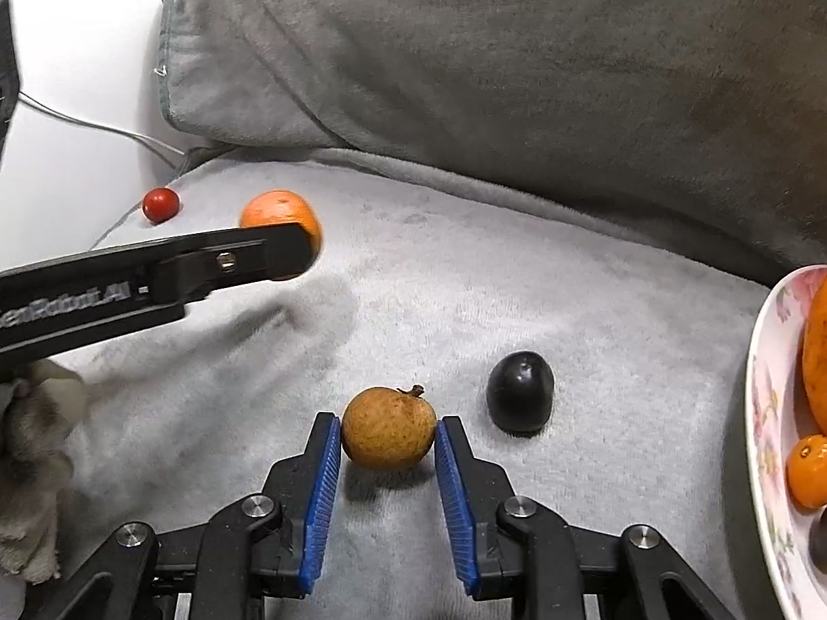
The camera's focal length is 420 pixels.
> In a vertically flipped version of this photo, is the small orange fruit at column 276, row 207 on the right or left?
Left
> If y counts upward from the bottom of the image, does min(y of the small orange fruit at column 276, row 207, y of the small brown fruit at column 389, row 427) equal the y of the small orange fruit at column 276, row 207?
No
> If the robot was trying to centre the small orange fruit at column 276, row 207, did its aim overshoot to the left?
No
